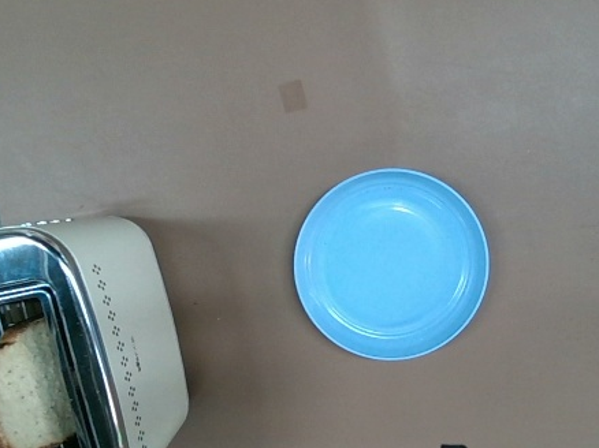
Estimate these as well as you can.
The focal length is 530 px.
* **the point at (506, 411) camera range:** 22 inches
* **the point at (134, 331) camera depth:** 18 inches
* **the point at (569, 8) range from camera:** 21 inches
